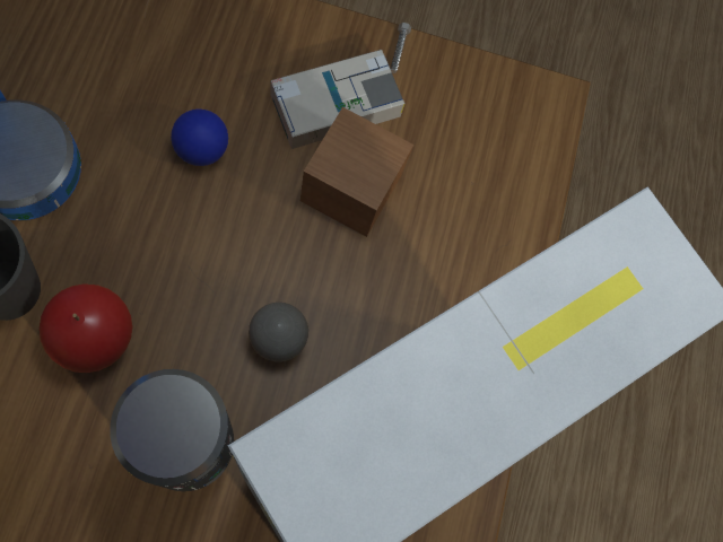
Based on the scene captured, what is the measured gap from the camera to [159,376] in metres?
0.48

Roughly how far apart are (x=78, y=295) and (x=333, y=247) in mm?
191

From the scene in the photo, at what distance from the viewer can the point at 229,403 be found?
59.9 centimetres

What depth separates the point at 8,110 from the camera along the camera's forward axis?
0.61 meters

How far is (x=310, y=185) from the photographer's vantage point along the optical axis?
61.1 cm

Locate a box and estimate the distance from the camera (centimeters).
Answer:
(332, 90), 65.2 centimeters

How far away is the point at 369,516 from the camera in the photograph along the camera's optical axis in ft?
0.95

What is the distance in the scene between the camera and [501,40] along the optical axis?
151.8 cm

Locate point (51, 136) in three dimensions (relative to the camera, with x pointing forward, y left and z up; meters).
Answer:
(0.604, 0.225, 0.098)

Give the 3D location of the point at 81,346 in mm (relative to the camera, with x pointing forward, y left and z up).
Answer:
(548, 184, -49)

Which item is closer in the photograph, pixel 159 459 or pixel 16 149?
pixel 159 459

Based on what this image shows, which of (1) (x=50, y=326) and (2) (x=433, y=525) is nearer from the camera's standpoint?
(1) (x=50, y=326)

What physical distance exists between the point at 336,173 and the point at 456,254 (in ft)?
0.40

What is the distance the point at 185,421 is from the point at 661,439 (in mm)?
1061

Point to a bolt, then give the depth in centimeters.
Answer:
[400, 44], 69.1 centimeters

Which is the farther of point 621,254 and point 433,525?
point 433,525

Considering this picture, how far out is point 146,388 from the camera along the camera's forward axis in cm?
47.6

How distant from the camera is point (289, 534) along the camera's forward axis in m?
0.28

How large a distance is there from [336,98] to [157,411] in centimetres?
29.4

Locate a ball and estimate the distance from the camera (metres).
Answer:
[278, 332], 0.575 metres
